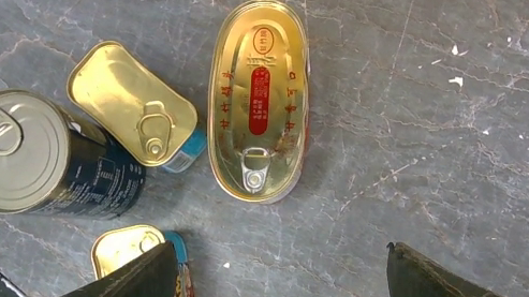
For a narrow frame that holds only half the photo, left or right, which half should go in so the part of the rectangular tin at pixel column 117, row 248 is excluded?
right

Would you need to add to the rectangular tin at pixel column 117, row 248's x-coordinate to reach the centre's x?
yes

